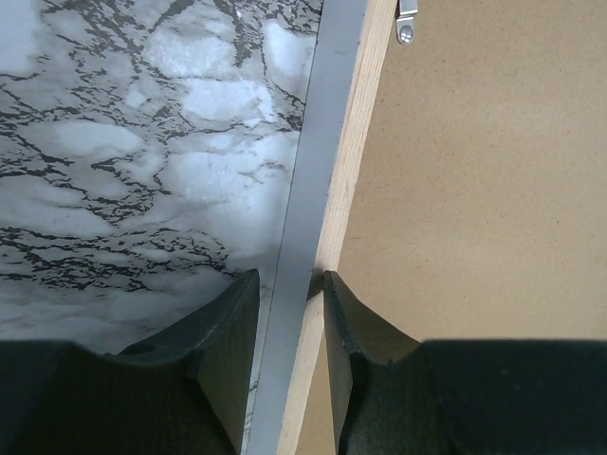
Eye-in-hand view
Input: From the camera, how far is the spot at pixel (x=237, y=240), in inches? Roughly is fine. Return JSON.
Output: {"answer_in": 6}
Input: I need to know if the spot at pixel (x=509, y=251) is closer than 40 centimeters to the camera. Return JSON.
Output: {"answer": true}
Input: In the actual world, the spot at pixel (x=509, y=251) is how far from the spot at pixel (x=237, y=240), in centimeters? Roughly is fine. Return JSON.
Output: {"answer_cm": 19}
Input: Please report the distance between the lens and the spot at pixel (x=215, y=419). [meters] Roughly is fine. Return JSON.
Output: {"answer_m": 0.08}
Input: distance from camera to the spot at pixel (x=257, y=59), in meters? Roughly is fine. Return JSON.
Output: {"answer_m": 0.12}
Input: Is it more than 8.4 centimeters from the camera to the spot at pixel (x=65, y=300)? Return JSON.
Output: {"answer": true}
